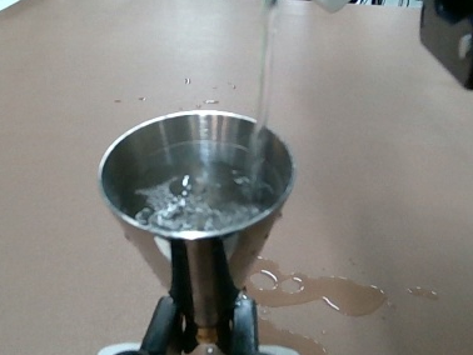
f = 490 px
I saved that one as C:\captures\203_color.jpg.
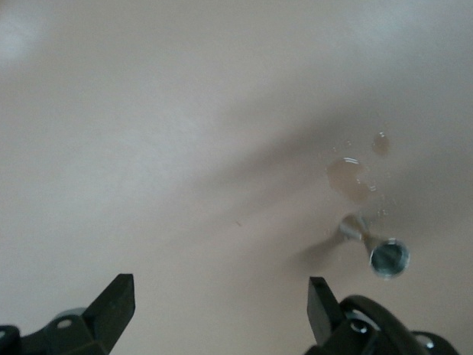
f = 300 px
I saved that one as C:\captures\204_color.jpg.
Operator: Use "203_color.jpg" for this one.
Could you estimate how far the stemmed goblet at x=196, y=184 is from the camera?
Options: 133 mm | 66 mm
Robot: 133 mm
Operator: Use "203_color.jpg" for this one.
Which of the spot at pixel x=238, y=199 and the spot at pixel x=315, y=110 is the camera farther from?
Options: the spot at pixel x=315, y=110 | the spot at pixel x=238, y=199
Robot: the spot at pixel x=315, y=110
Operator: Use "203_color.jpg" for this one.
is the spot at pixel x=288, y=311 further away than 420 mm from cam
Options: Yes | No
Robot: No
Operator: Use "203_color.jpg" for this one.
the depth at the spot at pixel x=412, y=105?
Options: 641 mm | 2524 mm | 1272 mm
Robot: 641 mm
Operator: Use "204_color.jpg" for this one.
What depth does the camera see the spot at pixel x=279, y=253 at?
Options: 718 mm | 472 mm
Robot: 472 mm
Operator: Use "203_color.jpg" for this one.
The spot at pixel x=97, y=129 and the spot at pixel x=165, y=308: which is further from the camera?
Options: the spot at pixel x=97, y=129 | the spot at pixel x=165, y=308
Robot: the spot at pixel x=97, y=129
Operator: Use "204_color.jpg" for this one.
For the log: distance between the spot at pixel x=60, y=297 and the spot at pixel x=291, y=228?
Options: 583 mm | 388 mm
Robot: 388 mm
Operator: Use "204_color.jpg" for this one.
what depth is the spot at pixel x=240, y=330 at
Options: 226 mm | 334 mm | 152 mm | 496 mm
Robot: 496 mm
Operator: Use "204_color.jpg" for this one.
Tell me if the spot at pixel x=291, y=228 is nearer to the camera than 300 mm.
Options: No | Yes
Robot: No
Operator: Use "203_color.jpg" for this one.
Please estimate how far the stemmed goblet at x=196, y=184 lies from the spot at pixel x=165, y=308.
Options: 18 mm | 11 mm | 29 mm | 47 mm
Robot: 47 mm
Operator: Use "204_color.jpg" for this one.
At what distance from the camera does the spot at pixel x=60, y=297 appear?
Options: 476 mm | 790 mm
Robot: 476 mm
